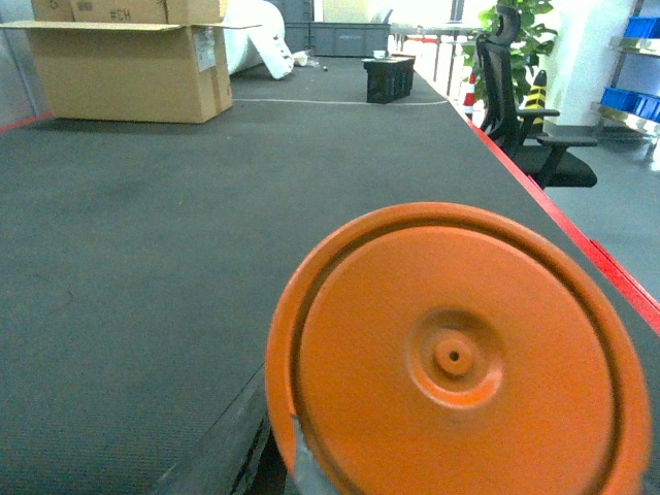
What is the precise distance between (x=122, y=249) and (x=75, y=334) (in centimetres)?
17.9

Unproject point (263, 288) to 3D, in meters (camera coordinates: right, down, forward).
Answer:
(-0.088, 0.038, 0.501)

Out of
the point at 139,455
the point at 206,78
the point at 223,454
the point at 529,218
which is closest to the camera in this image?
the point at 223,454

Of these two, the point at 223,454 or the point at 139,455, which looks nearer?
the point at 223,454

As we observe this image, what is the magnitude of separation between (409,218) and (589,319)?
0.106 ft

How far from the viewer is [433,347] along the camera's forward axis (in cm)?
6.6

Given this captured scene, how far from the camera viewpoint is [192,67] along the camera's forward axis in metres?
1.096

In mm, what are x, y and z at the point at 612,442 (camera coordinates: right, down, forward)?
(43, 29, 63)

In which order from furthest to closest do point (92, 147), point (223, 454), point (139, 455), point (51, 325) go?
point (92, 147) → point (51, 325) → point (139, 455) → point (223, 454)

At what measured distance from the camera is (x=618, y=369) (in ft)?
0.211

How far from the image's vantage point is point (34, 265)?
1.767 ft

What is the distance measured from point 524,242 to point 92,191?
85.0 centimetres

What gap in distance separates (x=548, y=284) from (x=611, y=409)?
2.2 centimetres

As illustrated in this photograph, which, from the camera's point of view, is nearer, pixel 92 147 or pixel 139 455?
pixel 139 455

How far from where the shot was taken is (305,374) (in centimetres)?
6.7

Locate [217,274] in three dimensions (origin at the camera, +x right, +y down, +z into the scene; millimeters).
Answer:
(-151, 23, 525)

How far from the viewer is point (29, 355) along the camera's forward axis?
40.0 cm

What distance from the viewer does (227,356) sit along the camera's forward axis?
40.5cm

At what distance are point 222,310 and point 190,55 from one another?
0.893 meters

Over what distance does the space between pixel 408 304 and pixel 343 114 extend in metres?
1.317

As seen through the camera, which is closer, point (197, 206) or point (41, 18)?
point (197, 206)

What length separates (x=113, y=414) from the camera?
0.347m

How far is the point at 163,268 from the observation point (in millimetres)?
535
